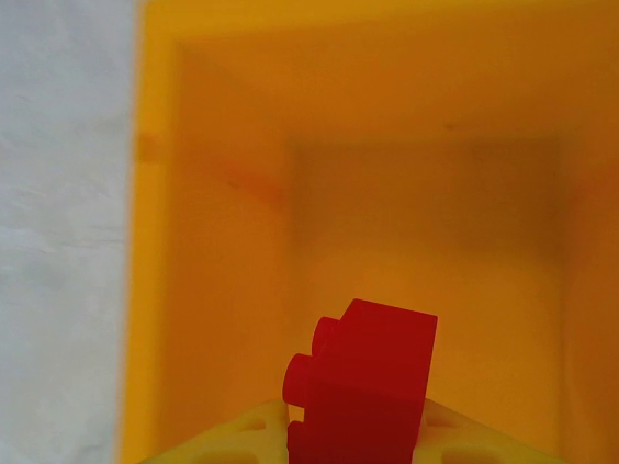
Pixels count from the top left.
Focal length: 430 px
Q1. Which direction in the image, down or up, should the red lego at column 360, row 388 be moved toward the end orange bin at column 474, row 163?
A1. Up.

Q2. Can you say whether moving the gripper left would take it toward the end orange bin at column 474, row 163?
A2. No.

Q3. In camera depth, does carrying the end orange bin at column 474, row 163 to the red lego at column 360, row 388 take it farther from the lens or closer to the lens?
A3. Closer.

Q4. What horizontal direction, left or right, takes the red lego at column 360, row 388 to the end orange bin at column 474, row 163 in this picture?
A4. Right.

